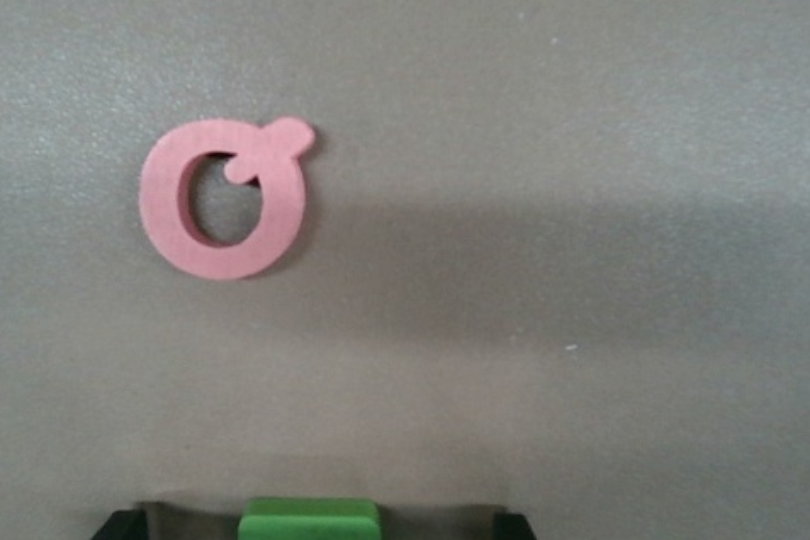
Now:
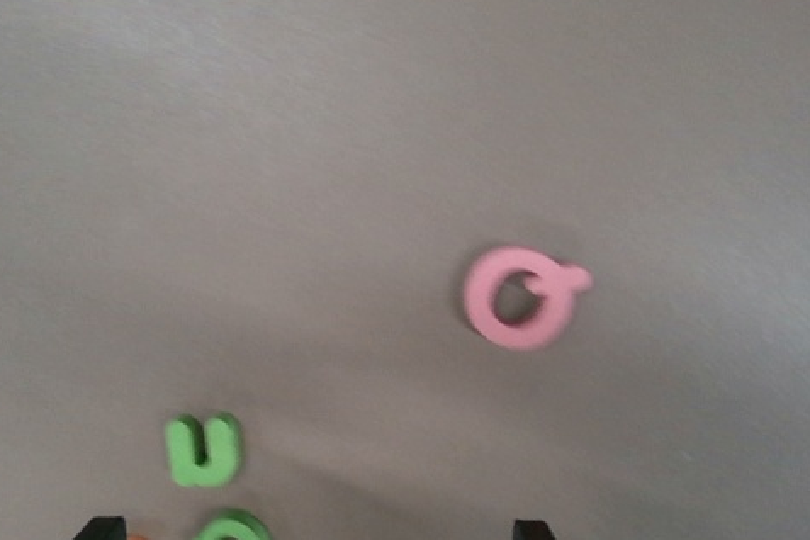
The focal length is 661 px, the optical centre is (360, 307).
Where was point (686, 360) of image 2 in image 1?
[515, 205]
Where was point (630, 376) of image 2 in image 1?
[443, 258]
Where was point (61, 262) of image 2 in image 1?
out of view
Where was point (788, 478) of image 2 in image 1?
[731, 326]
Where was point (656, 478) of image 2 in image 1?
[541, 395]
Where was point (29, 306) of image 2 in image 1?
out of view
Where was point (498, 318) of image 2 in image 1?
[207, 241]
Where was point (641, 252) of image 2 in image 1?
[383, 66]
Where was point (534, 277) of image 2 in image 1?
[232, 159]
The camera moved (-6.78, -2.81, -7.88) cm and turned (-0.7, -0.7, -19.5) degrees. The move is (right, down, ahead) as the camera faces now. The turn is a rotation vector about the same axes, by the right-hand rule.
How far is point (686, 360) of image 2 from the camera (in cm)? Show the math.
Match in image 1: (515, 205)
Lens distortion: small
With the camera's turn undone = (515, 205) rotated by (0.7, 0.7, 19.5) degrees = (550, 256)
Parallax in x = 550 - 686 = -136 px
Pixels from centre = 550 - 360 = 190 px
Depth = (focal length * move right - pixels from centre * move ahead) / parallax = (661 * (-6.78) - 190 * (-7.88)) / (-136) = (-4481.58 - (-1497.2)) / (-136) = -2984.38 / (-136) = 21.9 cm
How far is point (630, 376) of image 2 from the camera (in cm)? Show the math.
Match in image 1: (443, 258)
Lens distortion: small
With the camera's turn undone = (443, 258) rotated by (0.7, 0.7, 19.5) degrees = (464, 282)
Parallax in x = 464 - 630 = -166 px
Pixels from centre = 464 - 360 = 104 px
Depth = (focal length * move right - pixels from centre * move ahead) / parallax = (661 * (-6.78) - 104 * (-7.88)) / (-166) = (-4481.58 - (-819.52)) / (-166) = -3662.06 / (-166) = 22.1 cm
